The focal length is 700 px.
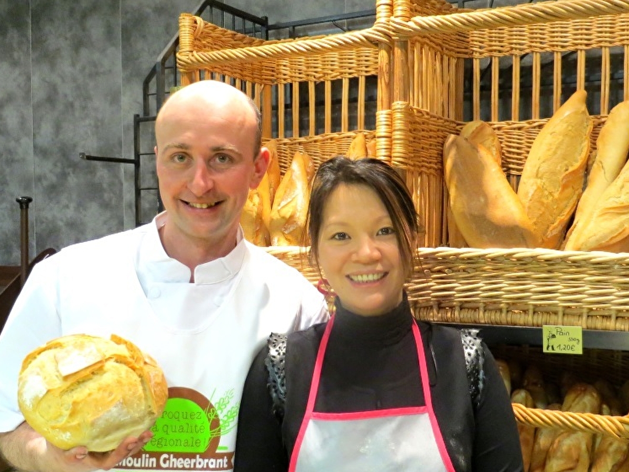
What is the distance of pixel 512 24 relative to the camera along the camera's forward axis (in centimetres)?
156

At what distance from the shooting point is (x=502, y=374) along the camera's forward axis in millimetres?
1744

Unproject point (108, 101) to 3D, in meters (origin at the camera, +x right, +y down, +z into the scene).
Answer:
(-0.91, -0.59, 3.15)

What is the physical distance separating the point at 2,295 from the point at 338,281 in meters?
2.37

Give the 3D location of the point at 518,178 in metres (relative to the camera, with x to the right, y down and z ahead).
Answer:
(0.58, -0.16, 1.98)

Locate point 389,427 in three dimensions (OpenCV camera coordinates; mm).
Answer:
(119, 306, 1120)

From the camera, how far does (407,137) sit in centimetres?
169

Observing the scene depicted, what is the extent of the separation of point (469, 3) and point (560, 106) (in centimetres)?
51

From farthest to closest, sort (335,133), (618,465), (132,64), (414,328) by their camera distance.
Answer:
(132,64), (335,133), (618,465), (414,328)

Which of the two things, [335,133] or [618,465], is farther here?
[335,133]

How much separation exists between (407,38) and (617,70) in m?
0.69

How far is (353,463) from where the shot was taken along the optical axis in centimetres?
113

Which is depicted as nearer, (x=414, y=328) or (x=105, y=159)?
(x=414, y=328)

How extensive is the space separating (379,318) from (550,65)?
4.25 feet

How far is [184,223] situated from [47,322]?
31 centimetres

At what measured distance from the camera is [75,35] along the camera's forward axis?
3.22 meters

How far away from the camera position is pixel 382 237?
1.12 meters

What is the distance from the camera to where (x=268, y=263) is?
143 centimetres

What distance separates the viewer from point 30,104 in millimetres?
3386

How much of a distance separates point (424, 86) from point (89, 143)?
1.89 metres

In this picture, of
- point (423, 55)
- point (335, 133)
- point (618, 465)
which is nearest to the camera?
point (618, 465)

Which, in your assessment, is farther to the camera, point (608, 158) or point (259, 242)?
point (259, 242)

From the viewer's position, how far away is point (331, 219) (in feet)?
3.71
